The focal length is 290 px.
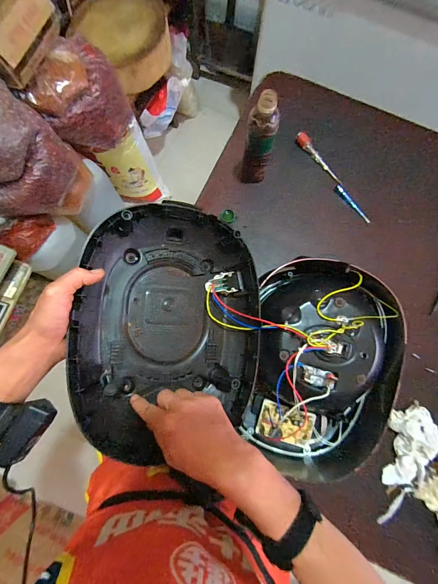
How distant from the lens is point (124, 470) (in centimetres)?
47.0

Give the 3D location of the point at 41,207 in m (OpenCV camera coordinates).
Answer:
(-0.558, -0.266, 0.918)

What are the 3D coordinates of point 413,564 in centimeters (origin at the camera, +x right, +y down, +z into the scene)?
(36.2, 50.8, 54.5)

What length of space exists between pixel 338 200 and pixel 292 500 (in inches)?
24.63

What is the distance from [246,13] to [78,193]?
1.235m

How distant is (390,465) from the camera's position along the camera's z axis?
0.584 meters

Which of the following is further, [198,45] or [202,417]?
[198,45]

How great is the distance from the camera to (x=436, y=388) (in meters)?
0.618

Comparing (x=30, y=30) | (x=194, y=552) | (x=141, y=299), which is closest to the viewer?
(x=194, y=552)

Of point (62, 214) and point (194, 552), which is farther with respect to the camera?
point (62, 214)

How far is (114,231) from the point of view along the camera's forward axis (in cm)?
39.3

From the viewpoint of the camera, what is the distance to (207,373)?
460 millimetres

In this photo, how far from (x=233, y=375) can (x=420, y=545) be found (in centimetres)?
51.5

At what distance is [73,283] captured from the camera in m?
0.340

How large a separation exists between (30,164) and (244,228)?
0.639 m

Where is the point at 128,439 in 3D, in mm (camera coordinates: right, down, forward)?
(-117, 191, 378)

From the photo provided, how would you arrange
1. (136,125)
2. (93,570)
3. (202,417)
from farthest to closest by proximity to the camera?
(136,125) → (202,417) → (93,570)

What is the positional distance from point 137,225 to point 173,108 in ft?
4.316

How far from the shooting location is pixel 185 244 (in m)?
0.463

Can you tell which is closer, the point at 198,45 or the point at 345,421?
the point at 345,421

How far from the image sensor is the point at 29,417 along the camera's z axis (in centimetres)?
32.0

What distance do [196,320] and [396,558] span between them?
586 millimetres

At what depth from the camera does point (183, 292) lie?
18.42 inches
